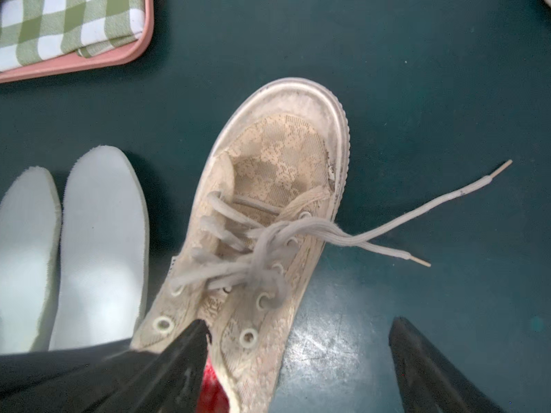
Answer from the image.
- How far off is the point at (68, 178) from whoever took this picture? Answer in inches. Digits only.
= 9.4
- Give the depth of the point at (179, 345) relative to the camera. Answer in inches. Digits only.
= 3.2
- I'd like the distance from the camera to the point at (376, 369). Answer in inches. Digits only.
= 6.9
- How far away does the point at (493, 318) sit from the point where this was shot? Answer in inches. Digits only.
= 6.3
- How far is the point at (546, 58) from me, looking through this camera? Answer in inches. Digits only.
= 6.3
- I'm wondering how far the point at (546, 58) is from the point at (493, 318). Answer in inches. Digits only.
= 7.4
